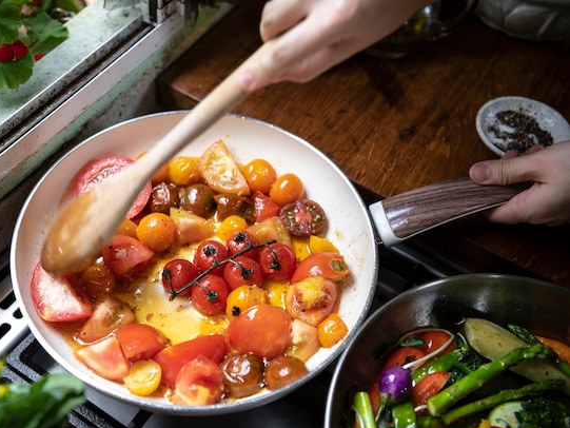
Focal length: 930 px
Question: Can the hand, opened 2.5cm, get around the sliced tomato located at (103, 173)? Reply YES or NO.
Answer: NO

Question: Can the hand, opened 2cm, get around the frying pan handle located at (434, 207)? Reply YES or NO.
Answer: NO

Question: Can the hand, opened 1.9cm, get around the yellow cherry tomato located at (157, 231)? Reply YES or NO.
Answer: NO

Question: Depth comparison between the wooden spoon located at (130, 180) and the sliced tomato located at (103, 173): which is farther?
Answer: sliced tomato

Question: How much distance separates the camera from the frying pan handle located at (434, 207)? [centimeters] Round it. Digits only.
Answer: 72

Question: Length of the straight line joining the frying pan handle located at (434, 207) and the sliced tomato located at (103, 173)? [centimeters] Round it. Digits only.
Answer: 27

